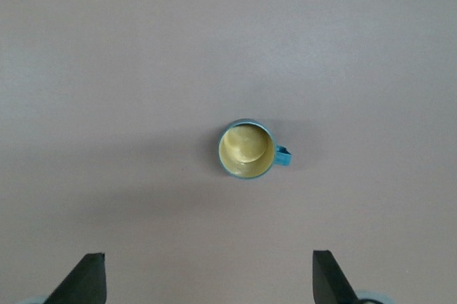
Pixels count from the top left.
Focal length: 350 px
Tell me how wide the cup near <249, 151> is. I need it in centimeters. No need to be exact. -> Approximately 9 cm.
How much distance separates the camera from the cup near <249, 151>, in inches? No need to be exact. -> Approximately 23 in.
